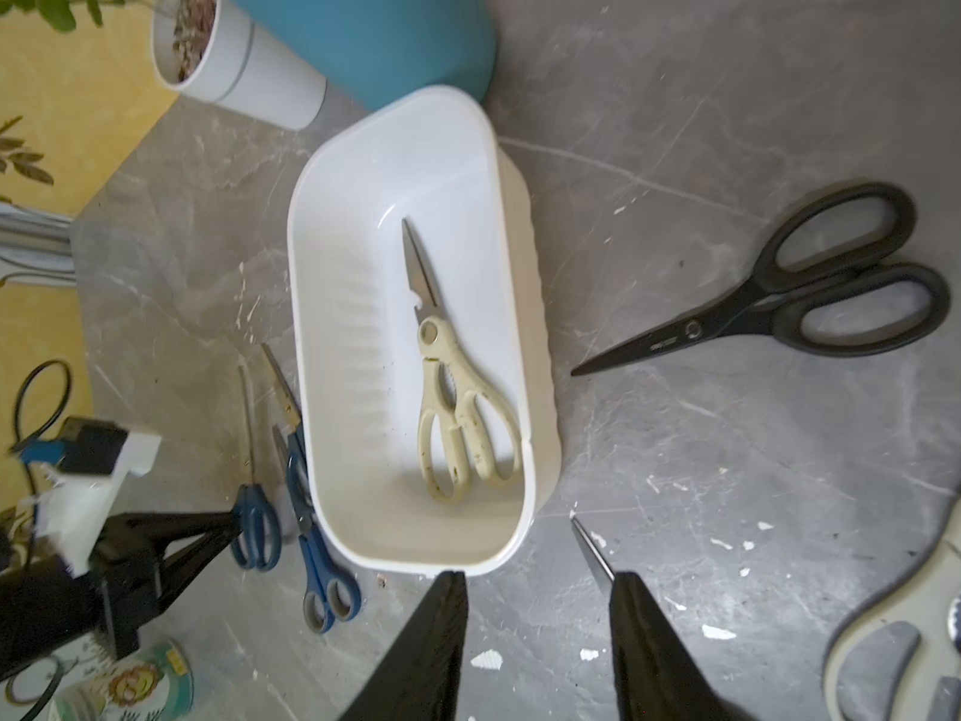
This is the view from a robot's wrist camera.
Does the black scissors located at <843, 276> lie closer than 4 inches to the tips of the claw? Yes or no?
no
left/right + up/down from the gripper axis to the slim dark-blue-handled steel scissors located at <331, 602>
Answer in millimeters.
left 165 millimeters; down 232 millimeters
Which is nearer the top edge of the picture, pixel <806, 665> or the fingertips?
the fingertips
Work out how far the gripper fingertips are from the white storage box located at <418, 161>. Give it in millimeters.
258 millimeters
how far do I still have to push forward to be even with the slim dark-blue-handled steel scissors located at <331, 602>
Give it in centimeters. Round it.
16 centimeters
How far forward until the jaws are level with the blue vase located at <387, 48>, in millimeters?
196 millimeters
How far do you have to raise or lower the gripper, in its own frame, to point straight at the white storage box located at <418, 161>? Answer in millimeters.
up 79 millimeters
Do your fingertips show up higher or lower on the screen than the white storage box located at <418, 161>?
lower
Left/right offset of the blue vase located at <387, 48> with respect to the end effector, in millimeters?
left 75 millimeters
